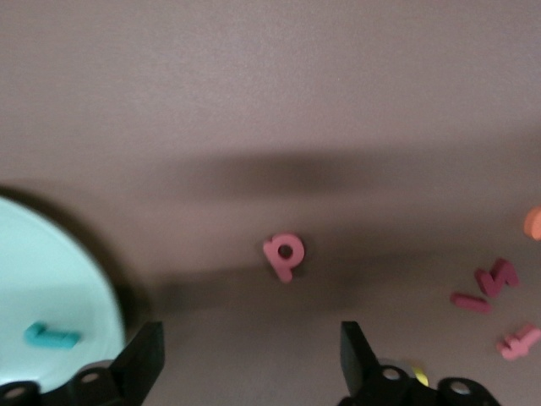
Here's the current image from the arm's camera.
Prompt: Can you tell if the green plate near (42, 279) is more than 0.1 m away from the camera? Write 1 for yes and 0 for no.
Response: 1

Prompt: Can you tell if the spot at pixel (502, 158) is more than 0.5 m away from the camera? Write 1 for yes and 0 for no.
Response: 0

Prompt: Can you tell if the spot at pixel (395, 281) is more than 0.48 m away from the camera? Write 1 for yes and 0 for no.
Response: 0

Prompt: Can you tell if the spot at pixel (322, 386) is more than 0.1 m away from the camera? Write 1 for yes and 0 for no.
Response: 1

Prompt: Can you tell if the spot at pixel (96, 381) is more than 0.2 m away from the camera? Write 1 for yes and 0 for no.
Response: 0

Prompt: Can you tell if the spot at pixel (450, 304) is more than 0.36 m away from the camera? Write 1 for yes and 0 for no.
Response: 0

